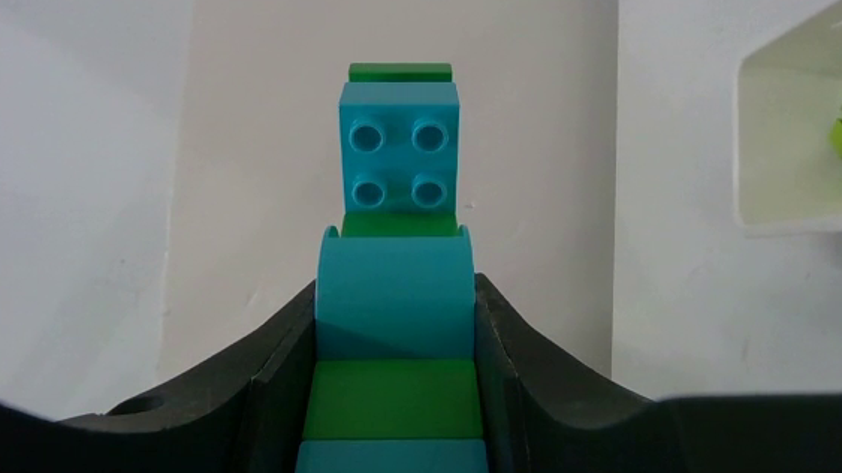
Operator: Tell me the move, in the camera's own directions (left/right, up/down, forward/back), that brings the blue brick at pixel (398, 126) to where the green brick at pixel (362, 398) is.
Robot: 0.5 centimetres left, 5.9 centimetres down, 3.9 centimetres back
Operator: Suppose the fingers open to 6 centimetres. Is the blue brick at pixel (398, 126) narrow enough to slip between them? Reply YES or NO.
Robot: YES
